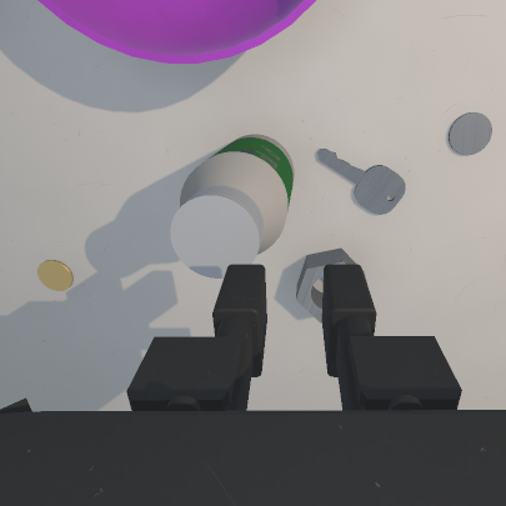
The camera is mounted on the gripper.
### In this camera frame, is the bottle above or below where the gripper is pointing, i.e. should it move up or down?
Up.

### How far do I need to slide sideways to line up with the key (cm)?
Right 4.3 cm.

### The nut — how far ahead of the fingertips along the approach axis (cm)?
9.7 cm.

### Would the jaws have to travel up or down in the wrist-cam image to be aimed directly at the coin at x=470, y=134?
Up.

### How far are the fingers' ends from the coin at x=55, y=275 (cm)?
21.1 cm.

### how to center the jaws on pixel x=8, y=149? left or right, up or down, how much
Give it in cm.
Left 16.8 cm / up 1.7 cm.

